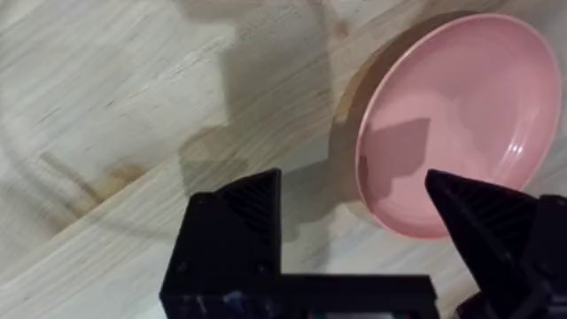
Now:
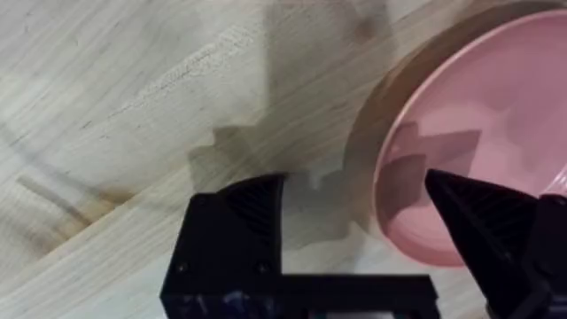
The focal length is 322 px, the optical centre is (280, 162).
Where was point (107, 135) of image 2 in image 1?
[127, 113]
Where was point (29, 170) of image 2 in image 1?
[53, 146]
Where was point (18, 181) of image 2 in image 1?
[41, 156]
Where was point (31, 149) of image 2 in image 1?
[57, 125]
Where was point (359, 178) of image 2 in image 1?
[343, 158]
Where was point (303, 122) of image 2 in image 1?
[295, 106]
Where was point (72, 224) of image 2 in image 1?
[85, 201]
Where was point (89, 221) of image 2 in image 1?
[102, 198]
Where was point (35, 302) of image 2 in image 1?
[39, 288]
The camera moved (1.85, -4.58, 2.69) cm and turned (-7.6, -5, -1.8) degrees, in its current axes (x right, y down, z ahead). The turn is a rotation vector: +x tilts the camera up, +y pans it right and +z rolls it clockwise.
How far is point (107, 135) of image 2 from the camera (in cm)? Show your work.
Same point in image 1: (127, 113)
Lens distortion: small
Without the rotation = (127, 113) rotated by (7.6, 5, 1.8) degrees = (158, 66)
Disparity in y = 66 - 135 = -69 px
Pixels from centre = 66 - 162 = -96 px
Depth = (focal length * move down - pixels from centre * move ahead) / disparity = (322 * (-4.58) - (-96) * 2.69) / (-69) = (-1474.76 - (-258.24)) / (-69) = -1216.52 / (-69) = 17.6 cm
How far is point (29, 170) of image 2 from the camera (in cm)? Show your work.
Same point in image 1: (53, 146)
Lens distortion: small
Without the rotation = (53, 146) rotated by (7.6, 5, 1.8) degrees = (91, 98)
Disparity in y = 98 - 170 = -72 px
Pixels from centre = 98 - 162 = -64 px
Depth = (focal length * move down - pixels from centre * move ahead) / disparity = (322 * (-4.58) - (-64) * 2.69) / (-72) = (-1474.76 - (-172.16)) / (-72) = -1302.6 / (-72) = 18.1 cm
